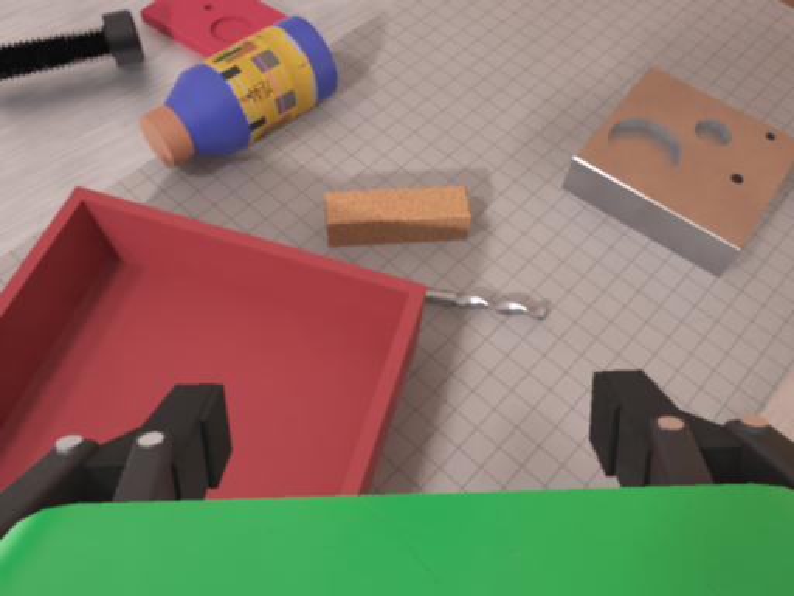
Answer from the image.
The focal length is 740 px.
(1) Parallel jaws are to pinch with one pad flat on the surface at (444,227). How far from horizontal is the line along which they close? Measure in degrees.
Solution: 0
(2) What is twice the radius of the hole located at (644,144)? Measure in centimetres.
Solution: 4.1
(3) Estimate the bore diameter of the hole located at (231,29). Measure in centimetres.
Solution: 2.5
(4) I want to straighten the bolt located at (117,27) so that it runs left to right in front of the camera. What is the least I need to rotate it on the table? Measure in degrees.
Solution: 22
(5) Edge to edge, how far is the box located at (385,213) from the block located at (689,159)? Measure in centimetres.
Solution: 6.1
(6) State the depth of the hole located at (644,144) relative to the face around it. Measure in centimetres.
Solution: 0.7
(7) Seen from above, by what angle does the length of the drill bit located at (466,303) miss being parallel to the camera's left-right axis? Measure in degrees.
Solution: 8
